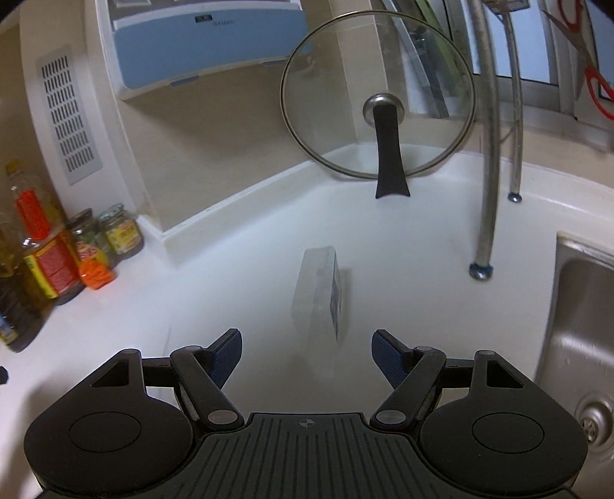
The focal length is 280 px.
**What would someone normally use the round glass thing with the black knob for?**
It is a lid normally used to cover a pan while cooking.

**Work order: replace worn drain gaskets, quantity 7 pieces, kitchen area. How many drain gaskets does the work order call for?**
7 pieces

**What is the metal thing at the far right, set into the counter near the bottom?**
A stainless steel sink

**For the blue-fronted wall appliance at pixel 207,42 and the surface at 453,425, whose distance to the camera is larger?**
the blue-fronted wall appliance at pixel 207,42

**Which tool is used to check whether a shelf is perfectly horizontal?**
A spirit level

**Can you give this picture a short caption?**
Robot gripper over a white kitchen counter

**Looking at this photo, is the surface at 510,160 or the surface at 456,238 farther from where the picture was taken?**
the surface at 510,160

